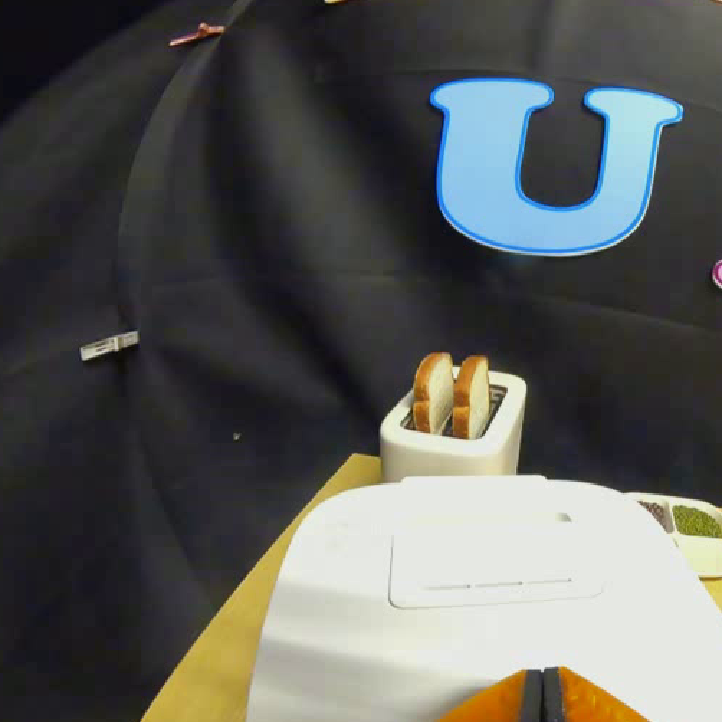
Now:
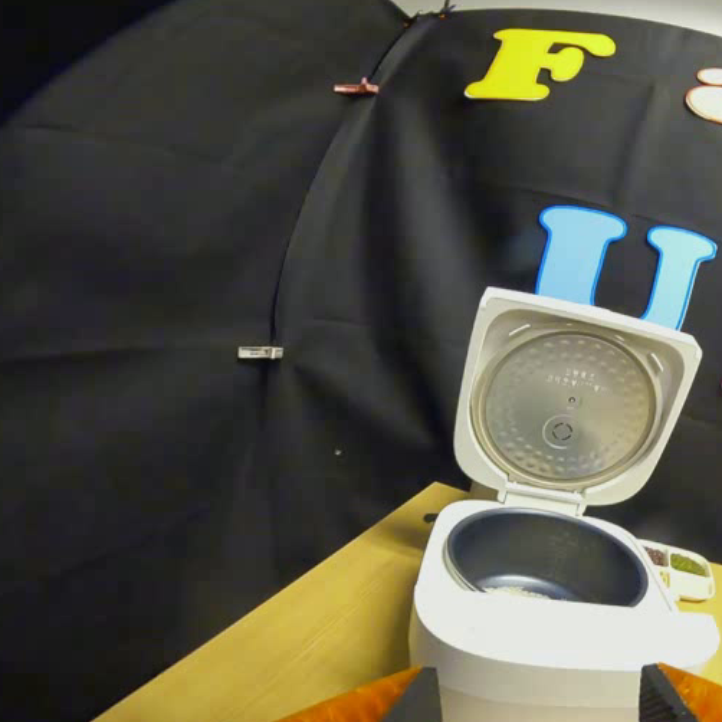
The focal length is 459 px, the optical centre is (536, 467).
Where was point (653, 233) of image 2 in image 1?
[593, 96]
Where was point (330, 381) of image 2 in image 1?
[202, 354]
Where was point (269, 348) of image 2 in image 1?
[120, 337]
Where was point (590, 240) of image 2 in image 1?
[504, 113]
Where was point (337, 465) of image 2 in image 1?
[238, 451]
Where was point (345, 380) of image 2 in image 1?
[218, 348]
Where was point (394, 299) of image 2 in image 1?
[256, 233]
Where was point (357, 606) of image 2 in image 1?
hidden
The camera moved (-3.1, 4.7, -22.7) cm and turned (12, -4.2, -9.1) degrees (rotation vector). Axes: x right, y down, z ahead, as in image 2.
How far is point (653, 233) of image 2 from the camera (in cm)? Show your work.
In image 1: (593, 96)
Lens distortion: too large to triangulate
Estimated depth ≈ 73.2 cm
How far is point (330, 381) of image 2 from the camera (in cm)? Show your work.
In image 1: (202, 354)
Lens distortion: too large to triangulate
Estimated depth ≈ 86.5 cm
